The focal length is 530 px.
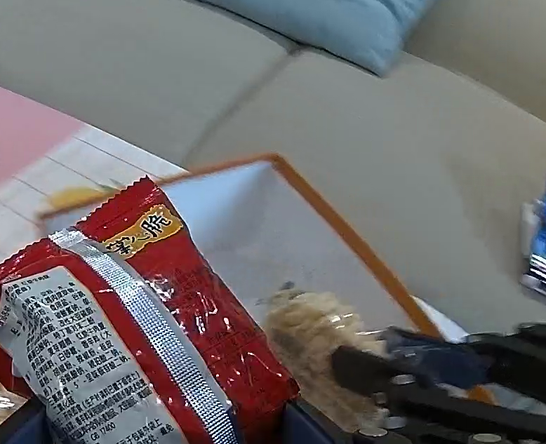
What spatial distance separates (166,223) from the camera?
154 mm

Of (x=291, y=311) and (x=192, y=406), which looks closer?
(x=192, y=406)

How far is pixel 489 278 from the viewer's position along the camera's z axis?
0.56 metres

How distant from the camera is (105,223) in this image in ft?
0.49

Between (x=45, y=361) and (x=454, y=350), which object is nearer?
(x=45, y=361)

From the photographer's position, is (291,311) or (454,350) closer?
(454,350)

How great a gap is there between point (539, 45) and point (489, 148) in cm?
35.1

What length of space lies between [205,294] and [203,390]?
2.9 centimetres

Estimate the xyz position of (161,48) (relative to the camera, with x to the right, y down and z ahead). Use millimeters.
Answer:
(-164, -273, 771)

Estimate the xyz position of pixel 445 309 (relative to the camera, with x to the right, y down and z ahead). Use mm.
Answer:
(185, 87, 526)

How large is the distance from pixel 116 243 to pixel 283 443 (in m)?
0.07

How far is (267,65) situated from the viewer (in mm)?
805

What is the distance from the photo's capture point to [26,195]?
1.632ft

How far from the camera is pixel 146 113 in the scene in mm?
649

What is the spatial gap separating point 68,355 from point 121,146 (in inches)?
19.68

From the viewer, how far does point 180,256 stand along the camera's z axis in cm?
14.8

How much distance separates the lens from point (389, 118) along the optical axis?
29.32 inches

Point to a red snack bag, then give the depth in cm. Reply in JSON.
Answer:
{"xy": [128, 355], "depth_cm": 12.0}

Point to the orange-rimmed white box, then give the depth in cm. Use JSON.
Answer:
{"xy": [318, 222], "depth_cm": 42.2}
